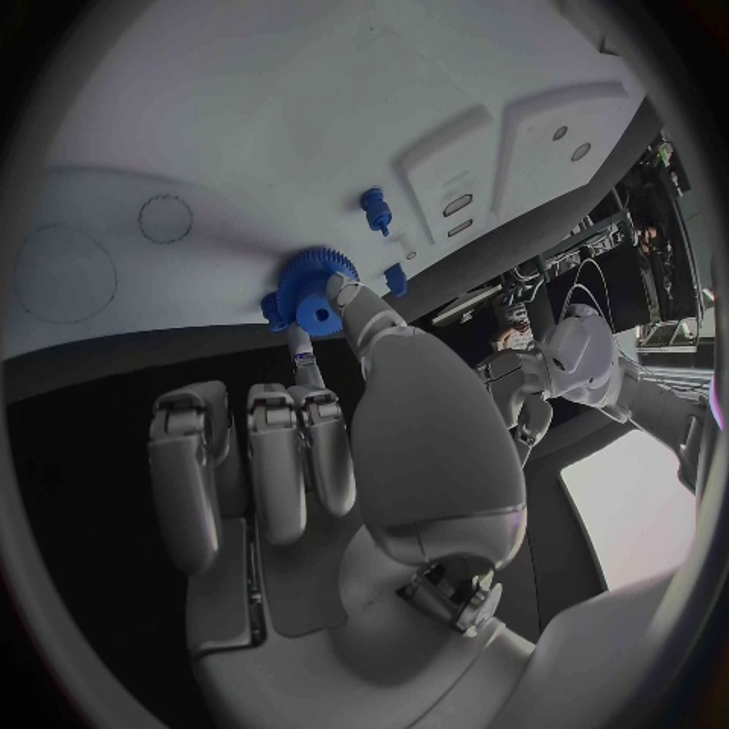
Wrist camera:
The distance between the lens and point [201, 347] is 0.178 m.
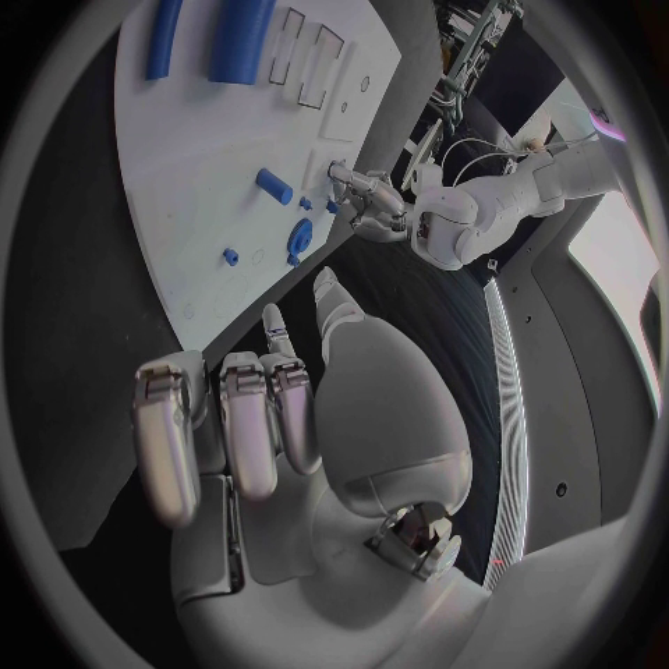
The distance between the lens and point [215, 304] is 0.222 m.
